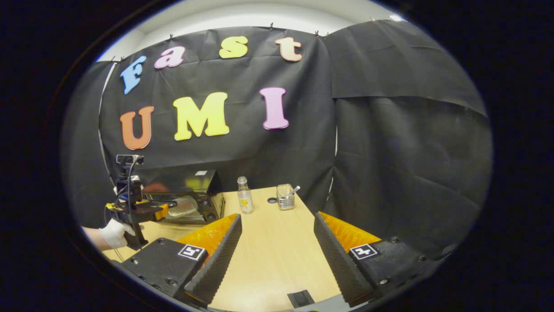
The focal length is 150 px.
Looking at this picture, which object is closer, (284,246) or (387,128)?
(284,246)

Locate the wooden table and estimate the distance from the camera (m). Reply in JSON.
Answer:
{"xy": [274, 256], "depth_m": 0.340}

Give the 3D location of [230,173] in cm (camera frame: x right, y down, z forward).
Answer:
(-27.2, 11.2, 80.9)

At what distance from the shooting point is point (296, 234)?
44.1cm

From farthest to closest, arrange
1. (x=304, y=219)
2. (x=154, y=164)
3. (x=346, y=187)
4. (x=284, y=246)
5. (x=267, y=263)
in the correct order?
1. (x=346, y=187)
2. (x=154, y=164)
3. (x=304, y=219)
4. (x=284, y=246)
5. (x=267, y=263)

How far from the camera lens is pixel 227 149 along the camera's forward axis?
0.782m

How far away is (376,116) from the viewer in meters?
0.611

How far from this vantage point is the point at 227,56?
2.201 ft

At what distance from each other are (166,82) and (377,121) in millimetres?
1277

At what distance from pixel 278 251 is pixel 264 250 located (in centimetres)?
4.4

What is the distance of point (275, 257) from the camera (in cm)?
33.4

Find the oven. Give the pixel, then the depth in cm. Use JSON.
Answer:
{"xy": [188, 192], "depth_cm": 41.2}

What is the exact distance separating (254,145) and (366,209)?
0.822m

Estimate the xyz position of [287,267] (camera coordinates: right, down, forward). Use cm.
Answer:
(3.1, 35.9, 29.1)

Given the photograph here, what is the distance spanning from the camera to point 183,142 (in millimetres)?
705

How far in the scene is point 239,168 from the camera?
0.820 m

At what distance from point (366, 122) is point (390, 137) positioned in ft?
0.580

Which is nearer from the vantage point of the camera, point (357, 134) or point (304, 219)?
point (304, 219)

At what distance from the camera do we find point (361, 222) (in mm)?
736
